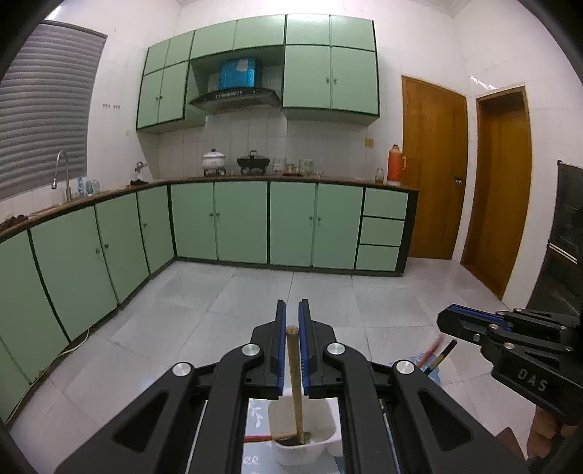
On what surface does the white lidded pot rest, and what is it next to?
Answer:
The white lidded pot rests on the countertop, next to a dark pot.
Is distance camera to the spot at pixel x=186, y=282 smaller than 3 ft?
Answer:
no
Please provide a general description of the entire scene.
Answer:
The photo shows a kitchen with pale green cabinets, white walls and a light tiled floor. Cookware and other items stand along the dark-edged countertop, and there are brown wooden doors on the right. In the foreground, dark gripper parts surround a thin wooden stick in front of a white container.
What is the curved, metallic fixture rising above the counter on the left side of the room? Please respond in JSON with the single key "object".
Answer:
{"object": "faucet"}
